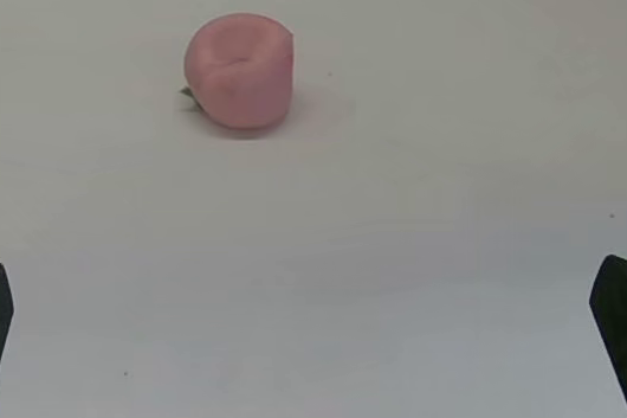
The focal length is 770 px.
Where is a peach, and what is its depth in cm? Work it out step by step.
Location: (241, 44)
Edge pixels: (238, 13), (238, 128)
Apparent size = 128 - 13 = 115 px
Physical size ~ 6.6 cm
Distance = focal length * physical size / apparent size = 770 * 6.6 / 115 = 44.2 cm
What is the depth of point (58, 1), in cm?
54.1
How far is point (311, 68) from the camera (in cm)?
48.1
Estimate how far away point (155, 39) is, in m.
0.504
